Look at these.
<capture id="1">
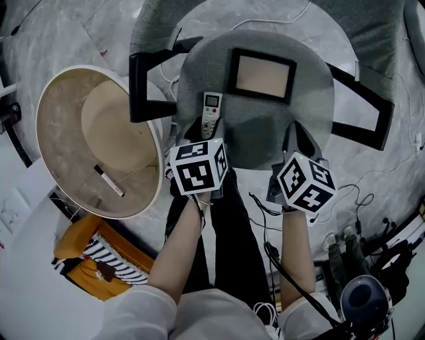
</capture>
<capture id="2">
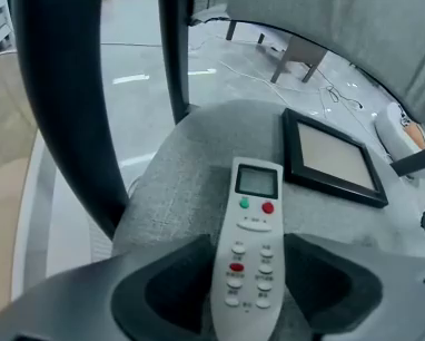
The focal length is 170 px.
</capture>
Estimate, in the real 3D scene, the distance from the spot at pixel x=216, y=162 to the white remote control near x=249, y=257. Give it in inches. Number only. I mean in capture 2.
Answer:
3.5
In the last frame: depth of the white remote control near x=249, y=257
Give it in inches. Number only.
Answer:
3.6
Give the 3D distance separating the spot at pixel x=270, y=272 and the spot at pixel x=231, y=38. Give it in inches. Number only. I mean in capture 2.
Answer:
73.4
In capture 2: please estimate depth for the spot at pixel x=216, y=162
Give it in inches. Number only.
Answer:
6.1
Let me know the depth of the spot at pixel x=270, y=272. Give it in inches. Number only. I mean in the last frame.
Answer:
3.3
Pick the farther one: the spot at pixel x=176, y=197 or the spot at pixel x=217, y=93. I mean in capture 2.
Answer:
spot at pixel x=217, y=93
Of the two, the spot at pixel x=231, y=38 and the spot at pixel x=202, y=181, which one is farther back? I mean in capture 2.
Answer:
spot at pixel x=231, y=38
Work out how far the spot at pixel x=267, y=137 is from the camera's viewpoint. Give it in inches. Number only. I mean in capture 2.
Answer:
7.3
